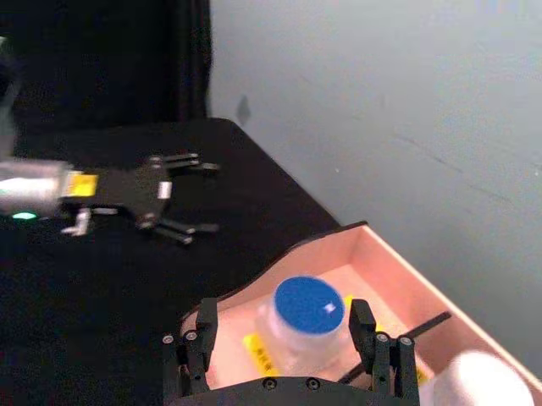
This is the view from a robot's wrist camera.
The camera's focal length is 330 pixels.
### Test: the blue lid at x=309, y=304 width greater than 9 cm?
No

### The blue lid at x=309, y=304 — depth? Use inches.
9.4 in

